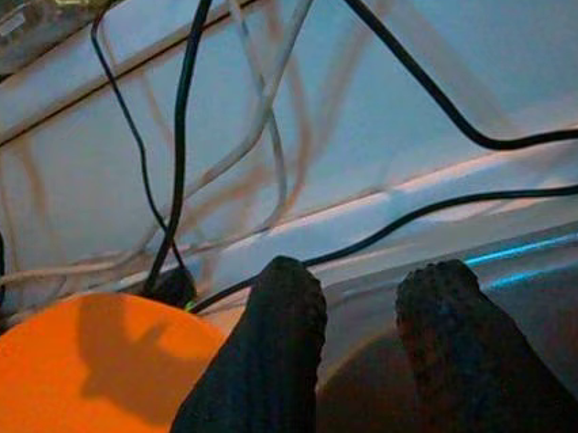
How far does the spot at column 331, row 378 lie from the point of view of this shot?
Roughly 10.8 in.
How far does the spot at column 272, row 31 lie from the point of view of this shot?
Roughly 15.0 in.
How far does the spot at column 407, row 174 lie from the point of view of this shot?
Roughly 15.3 in.
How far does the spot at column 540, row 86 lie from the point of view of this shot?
Roughly 13.1 in.
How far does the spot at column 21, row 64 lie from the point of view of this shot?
Roughly 17.1 in.
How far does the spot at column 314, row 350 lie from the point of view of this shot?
Roughly 3.1 in.
